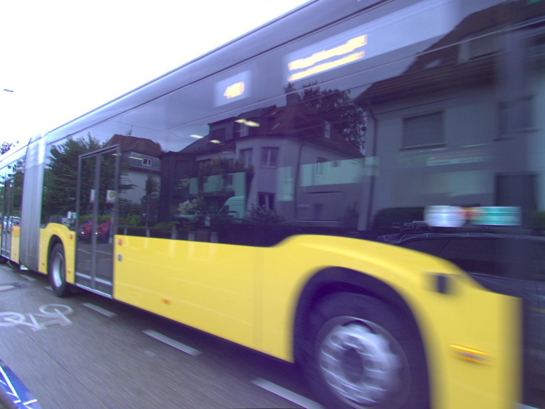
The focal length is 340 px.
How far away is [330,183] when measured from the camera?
7.85 feet

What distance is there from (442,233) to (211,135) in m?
3.51

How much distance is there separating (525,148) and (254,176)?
425cm

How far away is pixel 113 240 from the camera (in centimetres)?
446

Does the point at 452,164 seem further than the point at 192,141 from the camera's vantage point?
No

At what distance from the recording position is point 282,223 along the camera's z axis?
2690 mm

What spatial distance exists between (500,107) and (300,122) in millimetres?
1249

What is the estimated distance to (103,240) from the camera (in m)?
4.65

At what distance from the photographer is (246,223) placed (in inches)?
115

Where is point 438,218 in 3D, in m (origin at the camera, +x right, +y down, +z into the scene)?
(0.91, 0.07, 1.86)

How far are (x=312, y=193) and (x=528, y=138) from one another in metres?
2.28

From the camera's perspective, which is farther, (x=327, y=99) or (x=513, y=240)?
(x=327, y=99)

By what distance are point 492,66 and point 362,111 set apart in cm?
74

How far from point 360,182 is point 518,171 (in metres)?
1.98

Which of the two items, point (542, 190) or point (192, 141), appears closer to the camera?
point (542, 190)

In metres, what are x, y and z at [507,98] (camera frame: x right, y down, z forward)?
(1.21, -0.53, 1.75)

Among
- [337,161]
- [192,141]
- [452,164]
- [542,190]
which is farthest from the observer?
[192,141]

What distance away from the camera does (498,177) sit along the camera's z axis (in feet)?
5.69

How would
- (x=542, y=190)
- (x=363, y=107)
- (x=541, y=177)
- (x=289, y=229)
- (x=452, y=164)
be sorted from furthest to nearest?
(x=289, y=229)
(x=541, y=177)
(x=542, y=190)
(x=363, y=107)
(x=452, y=164)

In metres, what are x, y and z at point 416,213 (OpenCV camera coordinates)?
(0.84, 0.05, 1.98)

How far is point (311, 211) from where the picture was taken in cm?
241

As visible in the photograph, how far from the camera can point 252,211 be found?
8.44 feet

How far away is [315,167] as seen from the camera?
2.32 m
